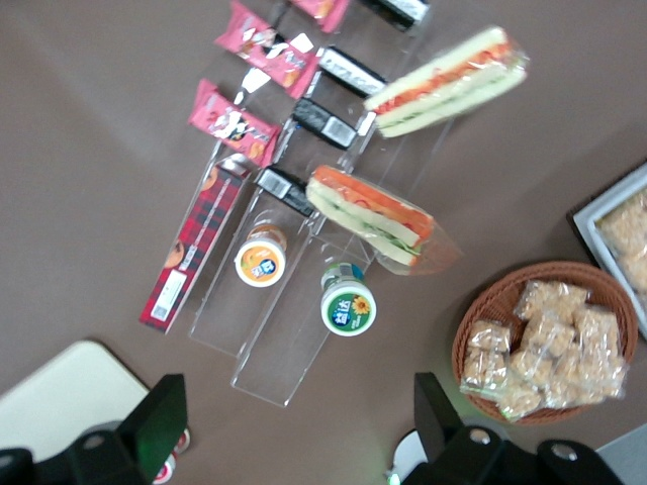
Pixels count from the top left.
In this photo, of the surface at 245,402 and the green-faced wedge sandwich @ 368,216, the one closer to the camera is the green-faced wedge sandwich @ 368,216.
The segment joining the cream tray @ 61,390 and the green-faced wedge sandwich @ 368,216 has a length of 641 mm.
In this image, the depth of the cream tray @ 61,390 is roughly 665 mm.
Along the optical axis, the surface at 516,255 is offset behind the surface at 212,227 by 143 mm.
